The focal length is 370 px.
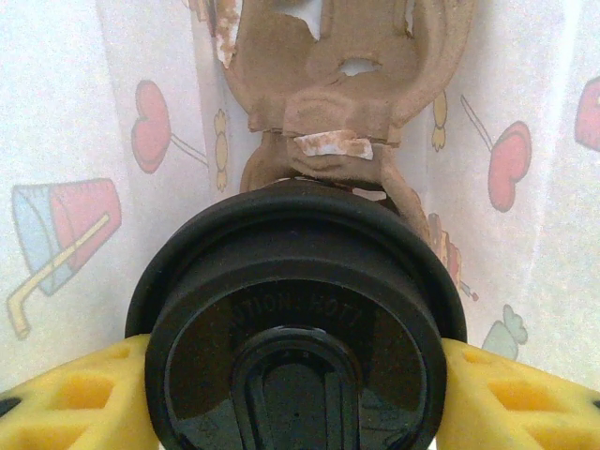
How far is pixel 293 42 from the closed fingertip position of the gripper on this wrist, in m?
0.130

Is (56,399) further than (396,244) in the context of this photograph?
No

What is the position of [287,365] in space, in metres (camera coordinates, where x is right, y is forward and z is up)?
(-0.003, 0.075, -0.030)

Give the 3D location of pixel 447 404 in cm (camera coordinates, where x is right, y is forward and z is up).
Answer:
(3.3, 8.4, -4.2)

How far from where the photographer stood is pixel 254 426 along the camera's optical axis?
0.262 feet

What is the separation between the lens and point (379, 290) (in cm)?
7.2

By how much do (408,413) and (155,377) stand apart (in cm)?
5.5

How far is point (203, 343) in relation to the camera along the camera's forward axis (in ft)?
0.247

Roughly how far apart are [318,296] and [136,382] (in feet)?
0.133

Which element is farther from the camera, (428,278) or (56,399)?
(428,278)

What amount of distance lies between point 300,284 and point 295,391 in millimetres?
24

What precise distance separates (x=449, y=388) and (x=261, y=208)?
2.33 inches

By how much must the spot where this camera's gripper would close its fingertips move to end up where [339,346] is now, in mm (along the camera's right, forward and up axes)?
(7, -19, 10)

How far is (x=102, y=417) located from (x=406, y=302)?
0.192 ft

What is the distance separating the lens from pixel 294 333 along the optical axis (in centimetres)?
7.3

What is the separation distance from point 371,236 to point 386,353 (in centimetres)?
2.6

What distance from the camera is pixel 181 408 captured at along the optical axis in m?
0.078

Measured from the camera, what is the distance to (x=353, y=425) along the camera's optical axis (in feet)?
0.263

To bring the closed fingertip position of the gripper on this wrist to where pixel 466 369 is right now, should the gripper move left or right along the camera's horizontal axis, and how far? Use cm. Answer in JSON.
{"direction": "right", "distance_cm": 3.3}

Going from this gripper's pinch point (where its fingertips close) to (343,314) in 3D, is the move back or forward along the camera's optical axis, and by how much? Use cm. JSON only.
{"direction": "back", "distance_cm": 1.8}

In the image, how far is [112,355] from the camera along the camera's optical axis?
0.080 m

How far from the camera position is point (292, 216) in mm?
84

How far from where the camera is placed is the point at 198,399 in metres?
0.078

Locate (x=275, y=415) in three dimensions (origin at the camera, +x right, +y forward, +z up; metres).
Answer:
(-0.006, 0.079, -0.042)
